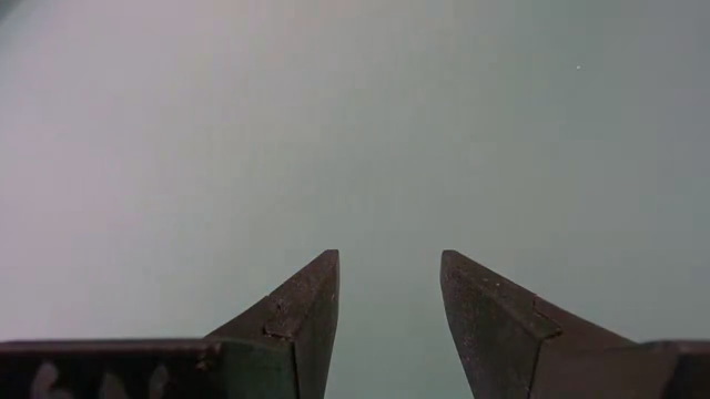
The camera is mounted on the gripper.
From the look of it, the spot at pixel x=587, y=236 is 6 inches from the camera.
From the look of it, the spot at pixel x=641, y=79 is 7 inches from the camera.
From the look of it, the spot at pixel x=348, y=277 is 6 inches from the camera.
From the look of it, the spot at pixel x=313, y=285 is 3 inches from the camera.
From the look of it, the spot at pixel x=130, y=277 is 6 inches from the camera.
From the look of it, the spot at pixel x=500, y=348 is 3 inches from the camera.
The distance separating the spot at pixel x=651, y=327 and the spot at pixel x=500, y=348 is roughly 4 inches.
